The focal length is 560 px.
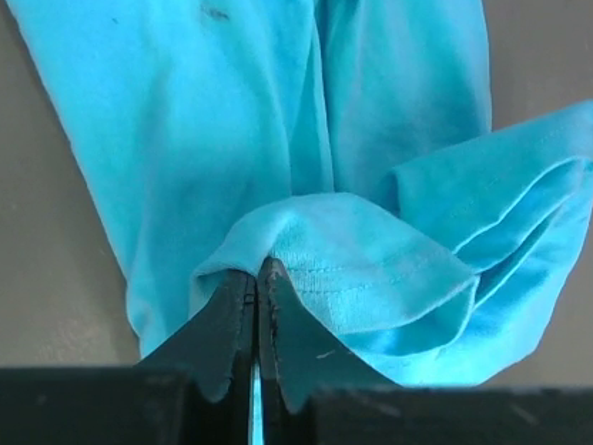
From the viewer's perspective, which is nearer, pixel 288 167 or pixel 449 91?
pixel 288 167

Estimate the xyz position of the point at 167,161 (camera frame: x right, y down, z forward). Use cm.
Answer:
(-4.6, -2.1, 19.4)

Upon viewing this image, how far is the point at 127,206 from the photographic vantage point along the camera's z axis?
7.75 inches

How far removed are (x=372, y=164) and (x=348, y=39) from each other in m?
0.054

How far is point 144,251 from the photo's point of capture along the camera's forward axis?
19.7 centimetres

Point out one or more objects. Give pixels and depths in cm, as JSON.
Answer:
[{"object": "held cloth", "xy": [361, 264], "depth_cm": 16.0}]

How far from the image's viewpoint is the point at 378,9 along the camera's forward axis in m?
0.228

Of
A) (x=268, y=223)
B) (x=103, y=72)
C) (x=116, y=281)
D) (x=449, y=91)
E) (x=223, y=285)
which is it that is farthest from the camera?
(x=449, y=91)

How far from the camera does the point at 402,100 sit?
245 mm

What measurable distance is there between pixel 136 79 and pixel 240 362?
135mm

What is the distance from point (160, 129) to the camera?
0.629 ft

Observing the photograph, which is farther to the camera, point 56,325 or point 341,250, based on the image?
point 56,325

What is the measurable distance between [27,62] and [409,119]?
0.157 meters

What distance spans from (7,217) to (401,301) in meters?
0.134

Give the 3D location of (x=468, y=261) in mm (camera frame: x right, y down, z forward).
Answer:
(62, 14, 207)

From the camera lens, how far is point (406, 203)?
21.7 cm

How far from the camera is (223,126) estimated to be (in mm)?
201

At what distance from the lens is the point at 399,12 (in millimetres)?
236
